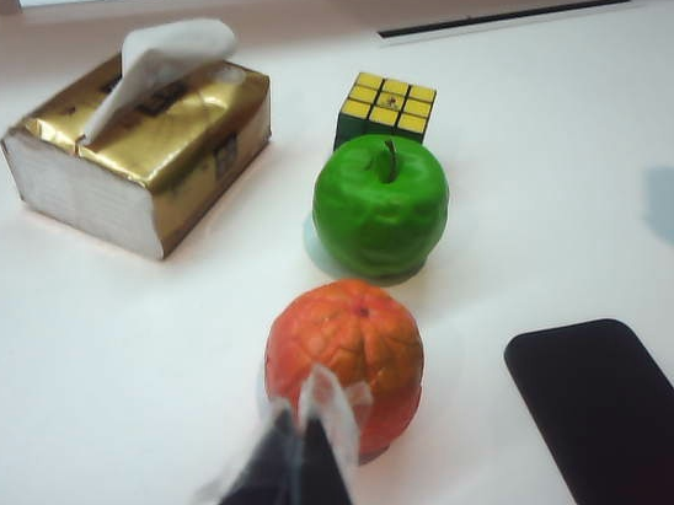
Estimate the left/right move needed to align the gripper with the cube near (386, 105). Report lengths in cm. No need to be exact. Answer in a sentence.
I need to move sideways to line up with the cube near (386, 105), and the move is 3 centimetres to the right.
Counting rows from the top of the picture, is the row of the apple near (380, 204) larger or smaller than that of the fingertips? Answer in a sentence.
The row number is smaller for the apple near (380, 204).
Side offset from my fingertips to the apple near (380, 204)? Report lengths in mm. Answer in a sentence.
The sideways correction needed to align the end effector with the apple near (380, 204) is 23 millimetres to the right.
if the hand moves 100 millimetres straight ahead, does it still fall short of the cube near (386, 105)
Yes
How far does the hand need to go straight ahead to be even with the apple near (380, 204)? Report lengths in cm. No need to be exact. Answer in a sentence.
Looking down the gripper's axis, the fingertips are behind the apple near (380, 204) by 19 centimetres.
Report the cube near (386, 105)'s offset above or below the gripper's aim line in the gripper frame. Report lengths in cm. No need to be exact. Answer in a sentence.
The gripper's vertical error to the cube near (386, 105), expressed in its own frame, is 4 centimetres down.
